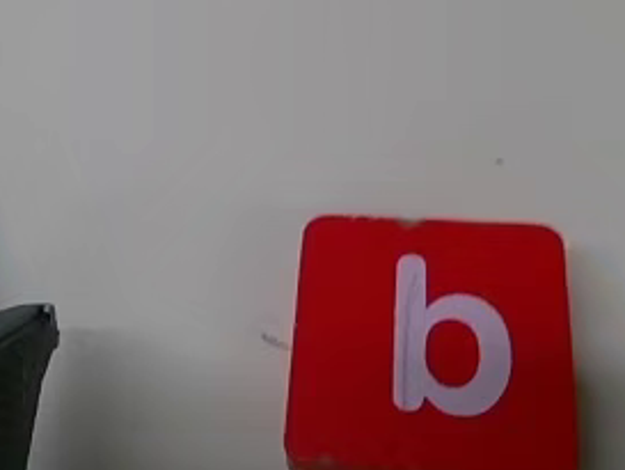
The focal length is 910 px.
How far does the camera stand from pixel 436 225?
10.9 centimetres

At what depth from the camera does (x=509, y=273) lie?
10.6cm

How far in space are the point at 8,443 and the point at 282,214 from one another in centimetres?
5.2

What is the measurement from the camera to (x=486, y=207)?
12.2 cm

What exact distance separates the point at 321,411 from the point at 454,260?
0.079 feet

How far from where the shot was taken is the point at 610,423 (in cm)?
10.9

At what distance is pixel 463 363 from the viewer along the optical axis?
101mm

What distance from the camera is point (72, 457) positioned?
106mm

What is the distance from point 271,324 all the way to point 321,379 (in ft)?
0.054

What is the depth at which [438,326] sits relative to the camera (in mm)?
103

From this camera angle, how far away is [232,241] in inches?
4.74

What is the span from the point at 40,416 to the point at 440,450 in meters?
0.049

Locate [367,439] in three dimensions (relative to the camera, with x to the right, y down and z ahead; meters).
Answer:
(0.006, 0.022, 0.097)

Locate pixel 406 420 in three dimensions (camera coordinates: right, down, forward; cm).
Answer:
(1.0, 2.0, 9.8)

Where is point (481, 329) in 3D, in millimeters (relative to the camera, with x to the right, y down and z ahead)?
(19, 11, 103)

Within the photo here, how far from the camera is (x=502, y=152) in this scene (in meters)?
0.127
